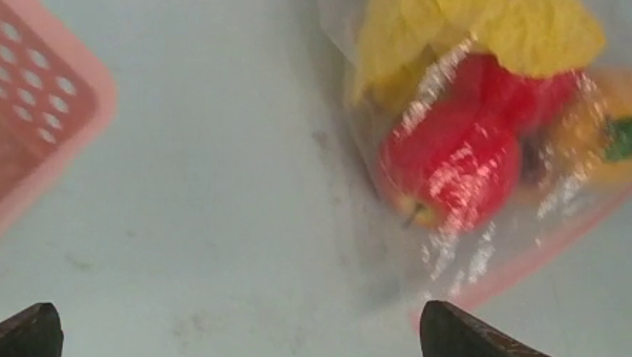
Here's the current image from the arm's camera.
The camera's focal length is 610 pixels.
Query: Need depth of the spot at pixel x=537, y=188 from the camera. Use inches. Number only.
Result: 15.0
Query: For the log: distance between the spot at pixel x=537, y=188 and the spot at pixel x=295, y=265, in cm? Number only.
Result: 15.2
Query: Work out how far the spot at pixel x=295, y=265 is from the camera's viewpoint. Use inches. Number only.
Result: 13.8
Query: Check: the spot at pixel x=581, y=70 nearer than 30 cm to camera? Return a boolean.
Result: false
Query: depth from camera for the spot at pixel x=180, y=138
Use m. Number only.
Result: 0.337
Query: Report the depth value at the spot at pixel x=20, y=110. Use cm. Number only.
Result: 27.0
